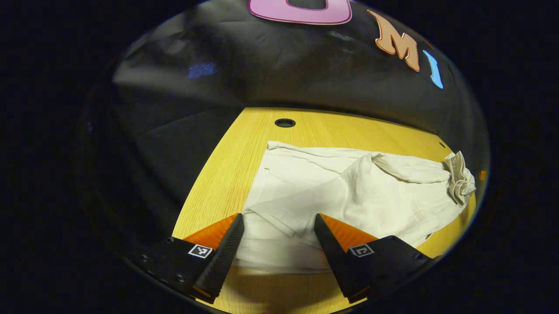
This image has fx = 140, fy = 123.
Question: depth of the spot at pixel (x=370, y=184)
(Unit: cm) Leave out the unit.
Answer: 16.5

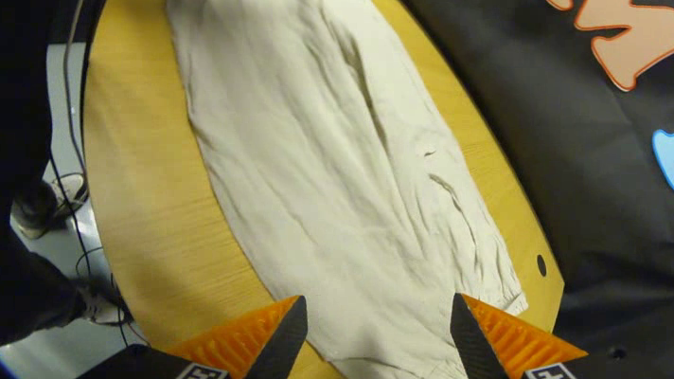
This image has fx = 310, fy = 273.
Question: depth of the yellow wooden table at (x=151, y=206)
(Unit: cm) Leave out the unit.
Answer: 15.2

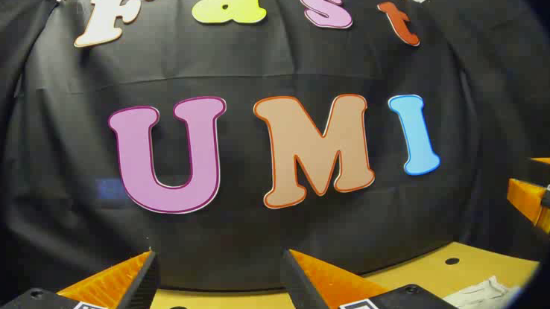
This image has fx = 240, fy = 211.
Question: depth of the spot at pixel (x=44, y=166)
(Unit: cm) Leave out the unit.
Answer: 44.8

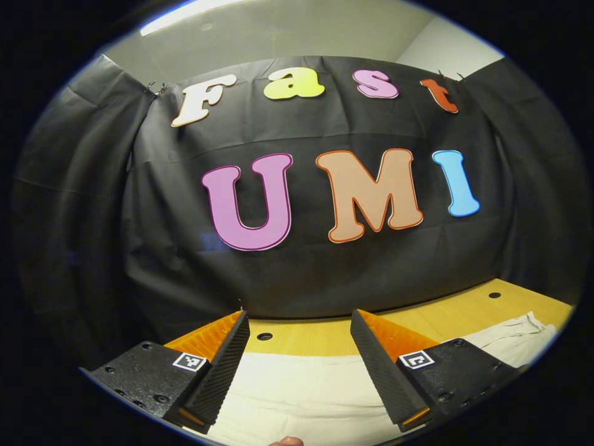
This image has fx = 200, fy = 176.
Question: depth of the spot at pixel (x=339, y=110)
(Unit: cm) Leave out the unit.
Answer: 56.6

